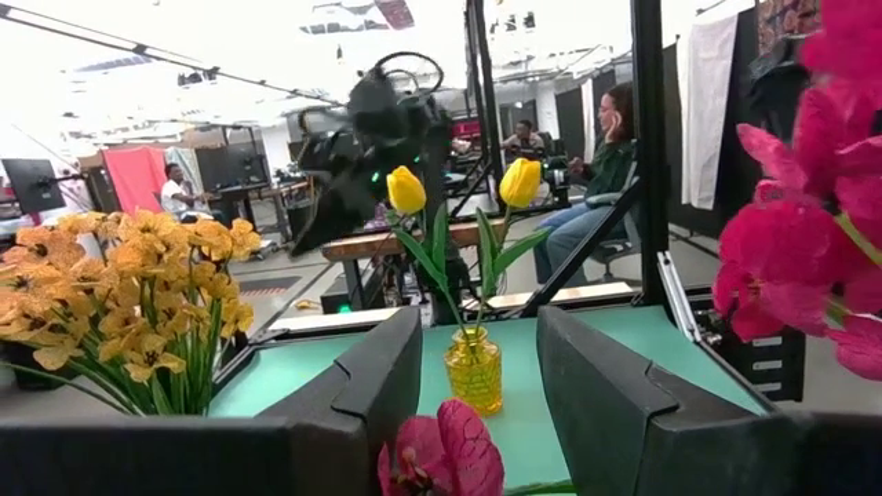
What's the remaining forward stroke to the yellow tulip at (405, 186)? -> Something like 39.2 cm.
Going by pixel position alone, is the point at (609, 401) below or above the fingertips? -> In the photo, the point at (609, 401) is below the fingertips.
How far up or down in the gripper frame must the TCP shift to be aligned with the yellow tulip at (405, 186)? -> Go 4.5 cm down.
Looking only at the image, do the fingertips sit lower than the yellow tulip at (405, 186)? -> Yes.
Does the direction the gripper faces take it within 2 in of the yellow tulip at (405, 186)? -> No
